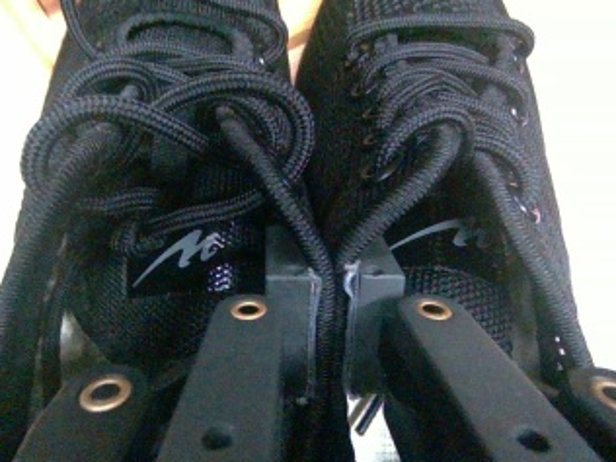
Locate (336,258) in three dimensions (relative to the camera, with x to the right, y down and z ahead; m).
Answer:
(0.005, 0.005, 0.086)

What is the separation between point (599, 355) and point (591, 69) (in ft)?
0.493

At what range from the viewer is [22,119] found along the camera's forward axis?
0.630ft

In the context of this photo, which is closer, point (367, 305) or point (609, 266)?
point (367, 305)

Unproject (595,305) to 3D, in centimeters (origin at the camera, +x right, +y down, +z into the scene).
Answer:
(12.8, 3.3, 19.8)

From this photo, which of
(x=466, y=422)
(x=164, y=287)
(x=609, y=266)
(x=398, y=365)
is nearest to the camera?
(x=466, y=422)

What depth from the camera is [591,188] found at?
0.215m

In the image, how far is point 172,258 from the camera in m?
0.095

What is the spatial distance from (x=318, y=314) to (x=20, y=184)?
17.1cm

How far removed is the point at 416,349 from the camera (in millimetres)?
67

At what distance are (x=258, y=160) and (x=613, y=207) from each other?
201mm

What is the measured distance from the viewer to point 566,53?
23.8 cm

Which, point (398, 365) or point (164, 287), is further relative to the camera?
point (164, 287)

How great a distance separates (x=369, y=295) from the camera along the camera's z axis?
82 millimetres

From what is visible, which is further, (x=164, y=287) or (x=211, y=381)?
(x=164, y=287)

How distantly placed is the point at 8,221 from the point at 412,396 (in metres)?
0.188

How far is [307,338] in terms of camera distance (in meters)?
0.082

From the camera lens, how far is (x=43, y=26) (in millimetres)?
204

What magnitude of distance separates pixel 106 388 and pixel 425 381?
0.046 metres

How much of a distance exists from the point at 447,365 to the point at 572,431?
0.016 m

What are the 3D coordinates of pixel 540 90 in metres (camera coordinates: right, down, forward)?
(0.121, -0.073, 0.229)

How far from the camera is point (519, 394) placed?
0.185 feet

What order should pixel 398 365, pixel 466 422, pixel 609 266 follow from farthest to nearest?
1. pixel 609 266
2. pixel 398 365
3. pixel 466 422
